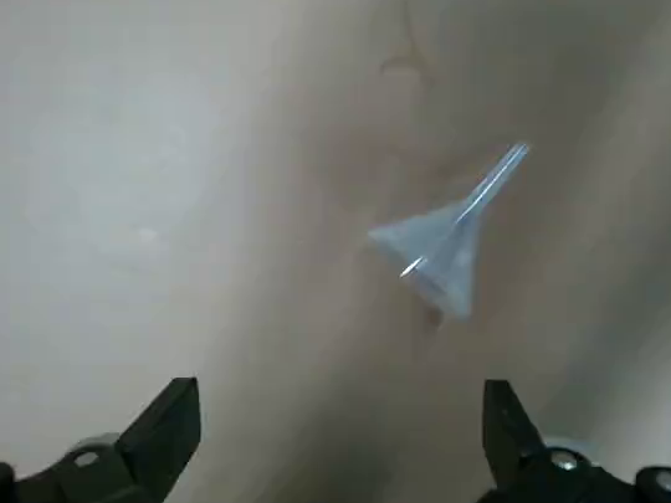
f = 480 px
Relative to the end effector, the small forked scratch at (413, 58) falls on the right.
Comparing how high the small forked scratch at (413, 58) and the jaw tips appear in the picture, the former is higher.
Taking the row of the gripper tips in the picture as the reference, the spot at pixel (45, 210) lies above it.
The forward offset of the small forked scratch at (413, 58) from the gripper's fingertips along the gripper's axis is 20.7 centimeters.
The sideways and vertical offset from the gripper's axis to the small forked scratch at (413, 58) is 3.5 centimeters to the right and 14.8 centimeters up.
